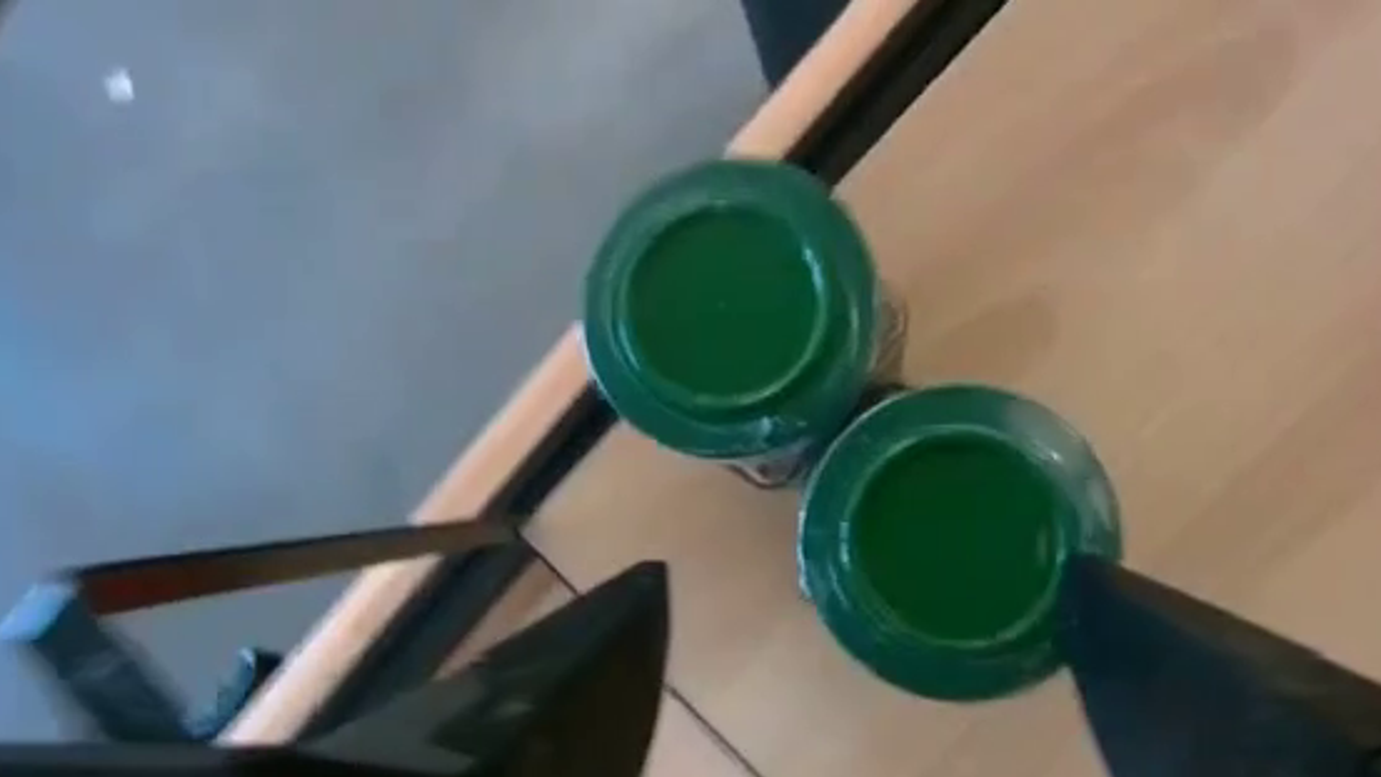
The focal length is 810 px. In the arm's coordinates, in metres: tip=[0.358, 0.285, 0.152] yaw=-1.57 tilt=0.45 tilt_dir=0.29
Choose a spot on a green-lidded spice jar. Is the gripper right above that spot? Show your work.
Green-lidded spice jar: at (740, 321)
Spot straight below the gripper: (857, 597)
Error right in the picture ≈ -0.016 m
Error up in the picture ≈ 0.038 m
Picture right, in the arm's axes = (cos(yaw), sin(yaw)) = (cos(-1.57), sin(-1.57)) = (0.001, -1.000)
Picture up, in the arm's axes = (-sin(yaw), cos(yaw)) = (1.000, 0.001)
Move = error right × picture right + error up × picture up = -0.016 × (0.001, -1.000) + 0.038 × (1.000, 0.001) = (0.038, 0.016) m
New position = tip + move = (0.358, 0.285) + (0.038, 0.016) = (0.396, 0.301) m
Length of the move = √(0.038² + 0.016²) = 0.041 m
Lined up (within 0.02 m)? 0.041 ≥ 0.02, so no
